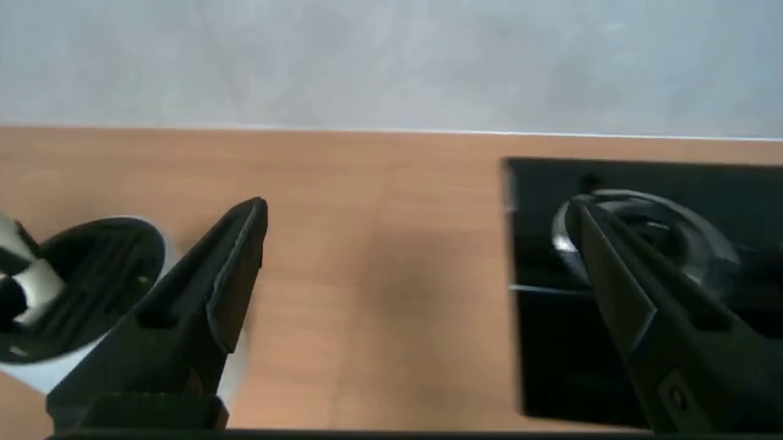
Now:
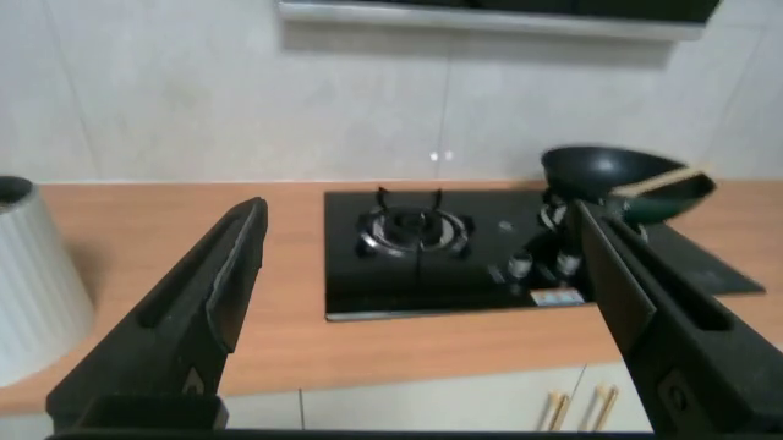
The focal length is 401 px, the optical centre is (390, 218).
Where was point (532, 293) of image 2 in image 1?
out of view
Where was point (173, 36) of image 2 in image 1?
out of view
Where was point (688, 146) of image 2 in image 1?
out of view
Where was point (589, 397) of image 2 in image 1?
out of view
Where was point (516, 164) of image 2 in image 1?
out of view
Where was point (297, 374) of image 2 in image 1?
out of view
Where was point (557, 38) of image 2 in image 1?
out of view
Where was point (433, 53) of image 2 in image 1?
out of view
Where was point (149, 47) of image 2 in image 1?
out of view
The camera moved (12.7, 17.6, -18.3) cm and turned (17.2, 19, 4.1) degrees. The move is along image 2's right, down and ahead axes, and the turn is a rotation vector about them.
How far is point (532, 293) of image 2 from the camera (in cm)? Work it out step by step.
Match in image 1: out of view, so can't triangulate
Depth by eye ≈ 64.9 cm
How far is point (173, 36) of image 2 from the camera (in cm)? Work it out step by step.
Match in image 1: out of view, so can't triangulate
Depth by eye ≈ 81.7 cm
